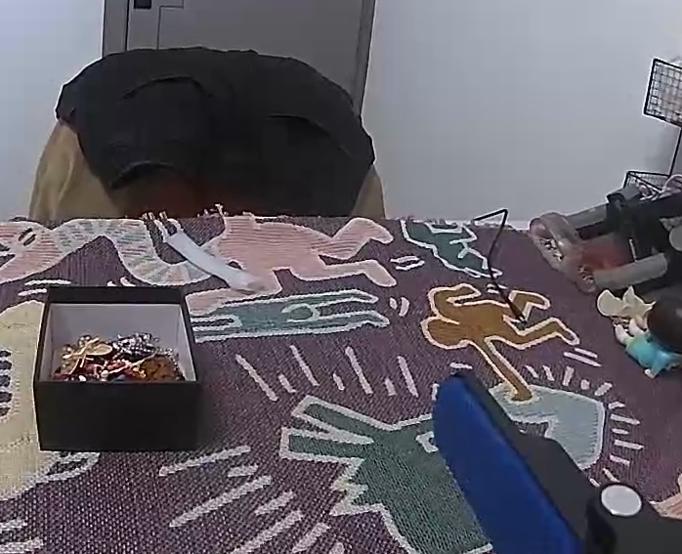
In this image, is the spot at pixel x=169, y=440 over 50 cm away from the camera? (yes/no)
No
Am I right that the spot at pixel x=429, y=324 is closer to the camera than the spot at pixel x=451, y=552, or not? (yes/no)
No
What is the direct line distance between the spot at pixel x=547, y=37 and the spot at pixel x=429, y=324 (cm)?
About 97.7 cm
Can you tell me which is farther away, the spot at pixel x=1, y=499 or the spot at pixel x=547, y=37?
The spot at pixel x=547, y=37
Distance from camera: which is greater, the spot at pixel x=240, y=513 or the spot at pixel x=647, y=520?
The spot at pixel x=240, y=513
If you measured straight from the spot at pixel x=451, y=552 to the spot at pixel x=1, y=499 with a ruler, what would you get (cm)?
About 27.4 cm
